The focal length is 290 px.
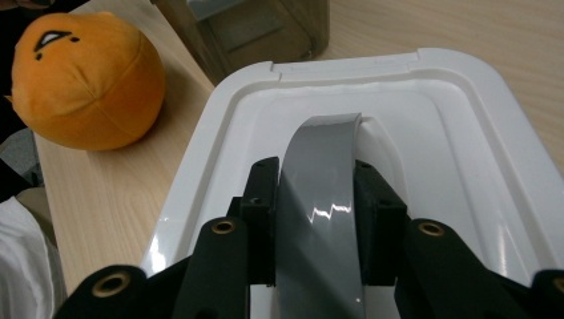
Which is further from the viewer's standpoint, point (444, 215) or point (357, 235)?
point (444, 215)

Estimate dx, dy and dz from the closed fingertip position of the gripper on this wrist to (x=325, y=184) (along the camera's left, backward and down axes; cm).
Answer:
(-0.4, 2.4, 0.1)

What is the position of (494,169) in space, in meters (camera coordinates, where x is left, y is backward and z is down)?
(-0.105, -0.142, 0.005)

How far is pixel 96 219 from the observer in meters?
0.241

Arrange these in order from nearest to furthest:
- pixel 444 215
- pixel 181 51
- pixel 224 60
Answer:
pixel 444 215, pixel 224 60, pixel 181 51

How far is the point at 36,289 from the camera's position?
29.0 cm

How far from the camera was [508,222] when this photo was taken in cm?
11.8

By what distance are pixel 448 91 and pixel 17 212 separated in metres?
0.500

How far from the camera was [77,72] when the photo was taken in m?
0.205

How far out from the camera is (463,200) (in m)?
0.140

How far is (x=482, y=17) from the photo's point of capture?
0.862 ft

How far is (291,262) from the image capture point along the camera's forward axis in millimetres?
79

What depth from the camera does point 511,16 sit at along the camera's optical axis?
0.255 meters

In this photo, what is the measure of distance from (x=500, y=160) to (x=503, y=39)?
16.7cm

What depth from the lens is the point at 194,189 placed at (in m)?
0.172

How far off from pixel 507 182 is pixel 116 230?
10.22 inches

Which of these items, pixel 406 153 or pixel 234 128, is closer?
pixel 406 153

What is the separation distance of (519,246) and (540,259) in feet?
0.035

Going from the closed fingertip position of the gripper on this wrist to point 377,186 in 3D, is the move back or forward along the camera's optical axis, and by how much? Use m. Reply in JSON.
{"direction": "back", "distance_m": 0.031}

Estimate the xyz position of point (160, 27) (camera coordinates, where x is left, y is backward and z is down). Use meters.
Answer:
(0.174, -0.411, -0.189)

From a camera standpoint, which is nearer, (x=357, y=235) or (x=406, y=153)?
(x=357, y=235)

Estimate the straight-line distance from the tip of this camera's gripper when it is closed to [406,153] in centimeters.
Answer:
8.6

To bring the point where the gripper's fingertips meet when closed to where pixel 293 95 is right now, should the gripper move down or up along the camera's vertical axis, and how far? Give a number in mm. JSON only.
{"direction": "up", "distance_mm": 54}

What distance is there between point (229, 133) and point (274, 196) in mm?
130

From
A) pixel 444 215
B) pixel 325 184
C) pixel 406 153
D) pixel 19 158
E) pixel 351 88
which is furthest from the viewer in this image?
pixel 19 158

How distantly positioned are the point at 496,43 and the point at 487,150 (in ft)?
0.483

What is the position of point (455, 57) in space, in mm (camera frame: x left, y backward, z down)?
(-113, -187, -66)
